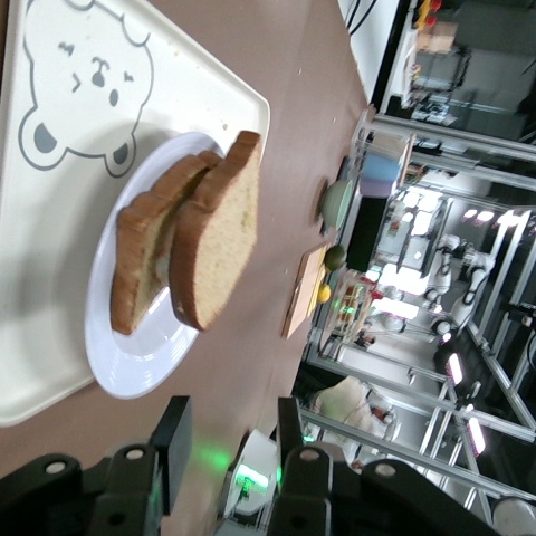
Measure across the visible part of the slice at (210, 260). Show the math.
Real size ≈ 13.6 cm
Opposite edges: (199, 329), (229, 151)
Size in the image = √((229 - 199)² + (329 - 151)²) = 181 px
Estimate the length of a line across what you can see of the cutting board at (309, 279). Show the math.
Real size ≈ 25.0 cm
Opposite edges: (296, 329), (318, 246)
Size in the image = √((318 - 296)² + (329 - 246)²) = 86 px
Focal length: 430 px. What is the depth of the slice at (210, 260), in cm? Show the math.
Distance from the camera = focal length × real size / size in the image = 430 × 13.6 / 181 = 32.3 cm
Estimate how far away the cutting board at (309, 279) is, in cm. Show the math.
Distance from the camera = focal length × real size / size in the image = 430 × 25.0 / 86 = 125.0 cm
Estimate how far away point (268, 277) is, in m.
0.825
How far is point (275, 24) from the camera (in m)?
0.494
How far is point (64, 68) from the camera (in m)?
0.236
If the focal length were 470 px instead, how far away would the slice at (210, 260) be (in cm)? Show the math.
Distance from the camera = focal length × real size / size in the image = 470 × 13.6 / 181 = 35.3 cm
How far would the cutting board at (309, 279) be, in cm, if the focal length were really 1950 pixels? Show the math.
Distance from the camera = focal length × real size / size in the image = 1950 × 25.0 / 86 = 566.9 cm
